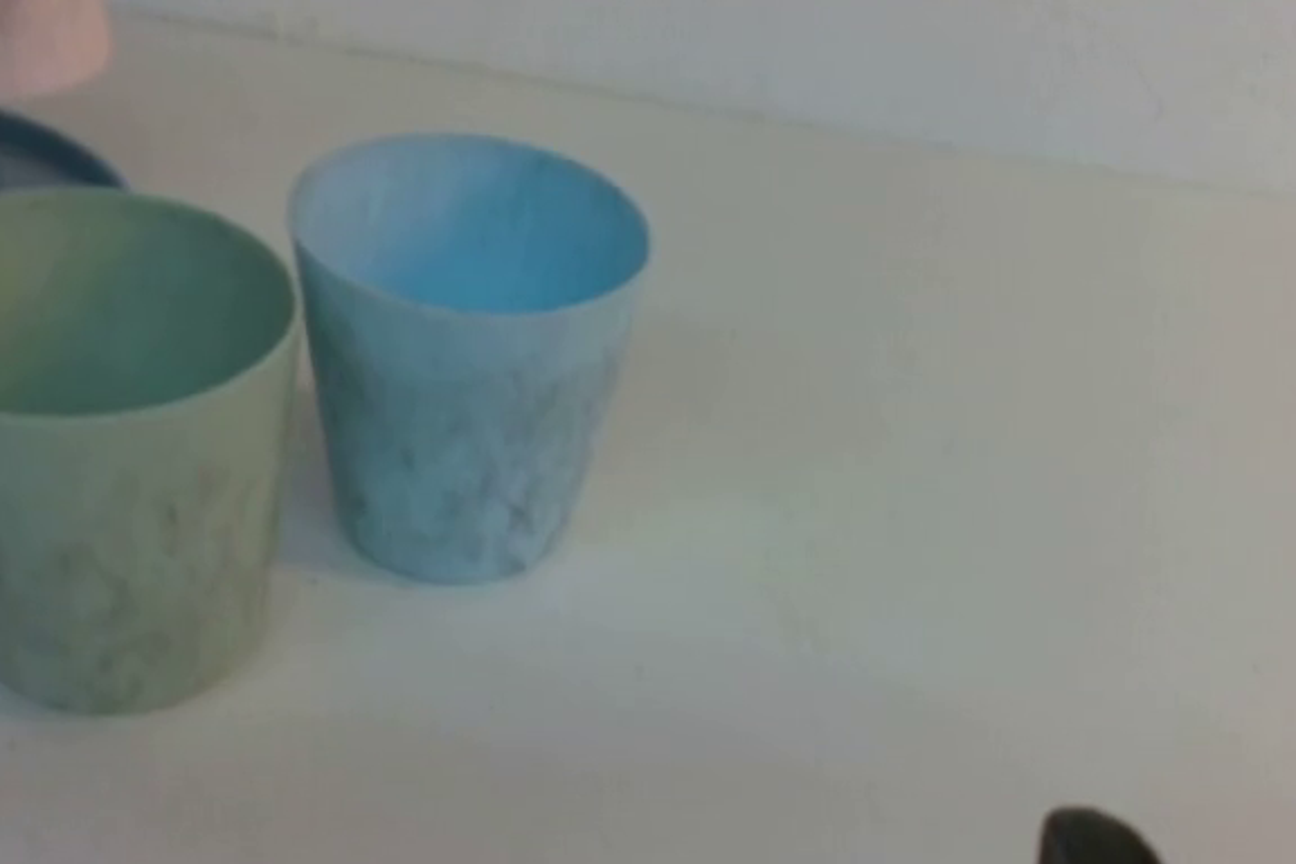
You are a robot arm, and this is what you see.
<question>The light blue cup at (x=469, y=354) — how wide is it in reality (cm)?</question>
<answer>about 7.3 cm</answer>
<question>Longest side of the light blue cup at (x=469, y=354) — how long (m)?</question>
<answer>about 0.109 m</answer>
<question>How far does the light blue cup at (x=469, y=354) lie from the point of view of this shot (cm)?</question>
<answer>about 28.9 cm</answer>
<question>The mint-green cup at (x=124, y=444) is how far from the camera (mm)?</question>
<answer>about 242 mm</answer>
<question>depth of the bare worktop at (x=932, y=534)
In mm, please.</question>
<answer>about 397 mm</answer>
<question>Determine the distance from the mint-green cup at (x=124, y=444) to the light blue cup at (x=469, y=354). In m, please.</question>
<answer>about 0.073 m</answer>
